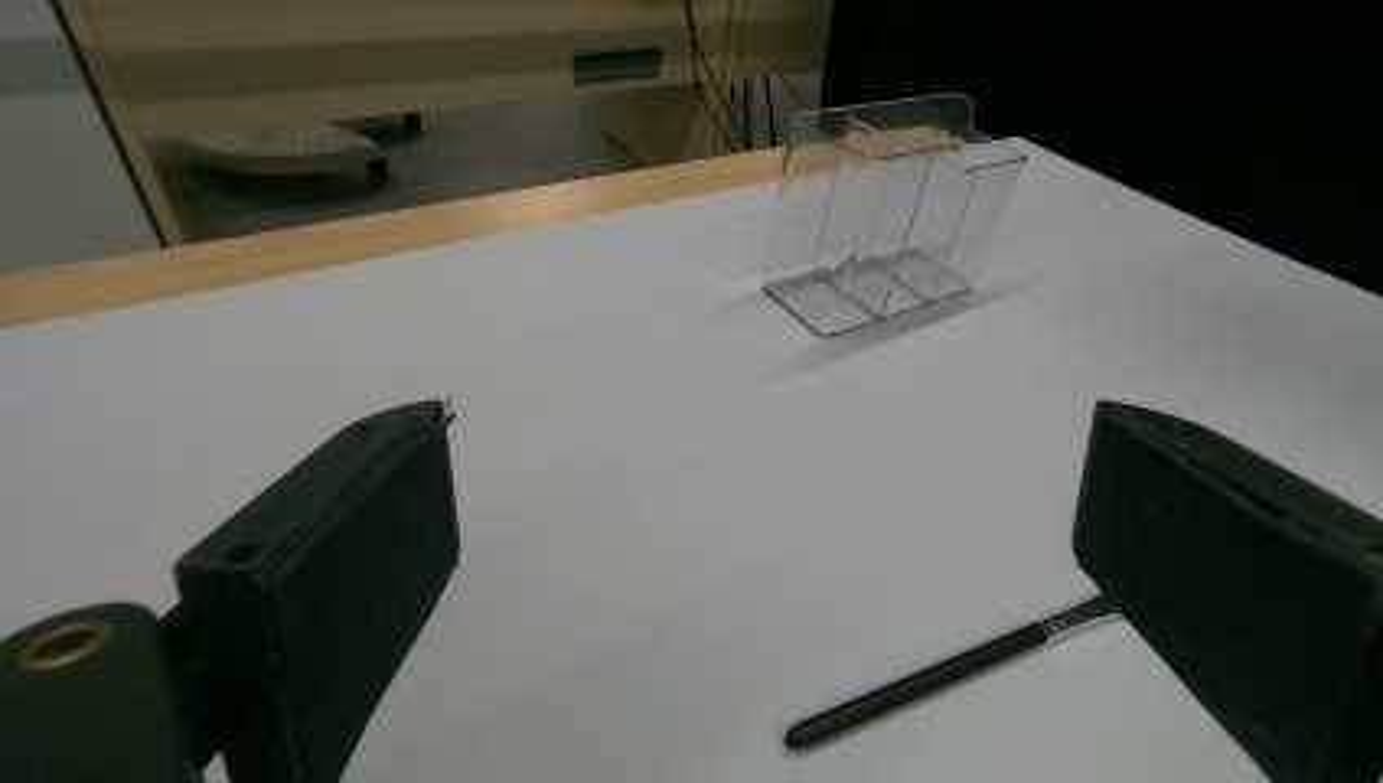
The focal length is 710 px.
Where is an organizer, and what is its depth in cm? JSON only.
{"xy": [901, 181], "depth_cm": 33.5}
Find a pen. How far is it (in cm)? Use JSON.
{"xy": [892, 696], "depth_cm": 22.5}
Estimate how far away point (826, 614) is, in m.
0.249
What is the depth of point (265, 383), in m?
0.314
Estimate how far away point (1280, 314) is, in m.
0.448
